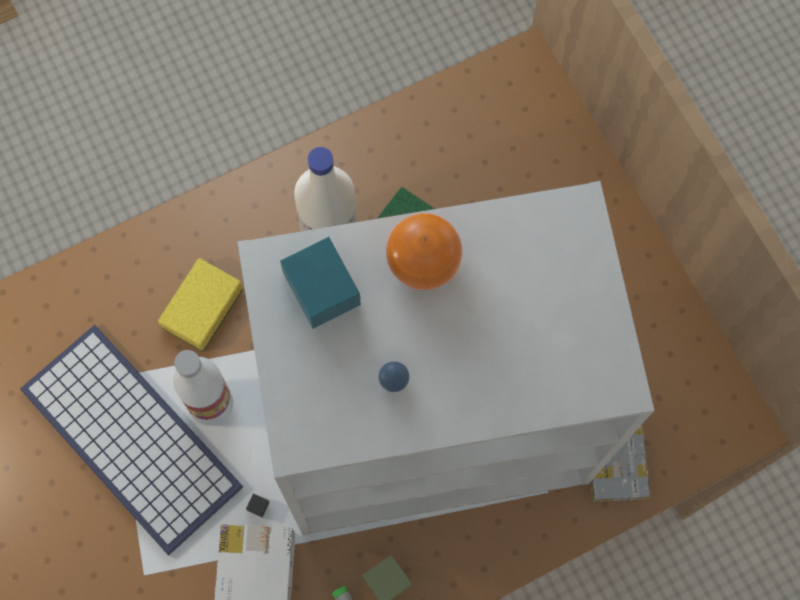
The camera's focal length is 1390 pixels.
I'm trying to figure out if the box located at [320, 282] or the cube located at [387, 580] is closer to the camera. Which? The nearer one is the box.
Give me the depth of the block located at [257, 505]. The depth is 1.80 meters.
How distant is the box located at [320, 282] from the spot at pixel [82, 344]? approx 0.61 meters
Depth estimate for the keyboard located at [131, 439], please. It's 1.83 meters away.
How far from the camera would you say the spot at pixel [189, 596] is? Roughly 1.79 meters from the viewpoint.
Which is further into the scene, the spot at pixel [393, 24] or the spot at pixel [57, 389]? The spot at pixel [393, 24], I'd say.
